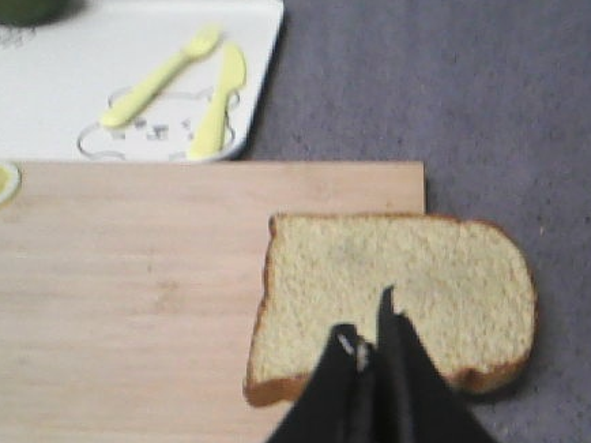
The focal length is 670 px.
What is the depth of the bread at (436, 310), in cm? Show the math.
Real span: about 13.8 cm
Endpoints: (258, 310), (534, 310)
Span in the image = 534 - 258 = 276 px
Distance from the camera = focal length * real span / span in the image = 670 * 13.8 / 276 = 33.5 cm
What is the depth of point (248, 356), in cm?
31.9
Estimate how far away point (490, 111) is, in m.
0.514
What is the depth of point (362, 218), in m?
0.381
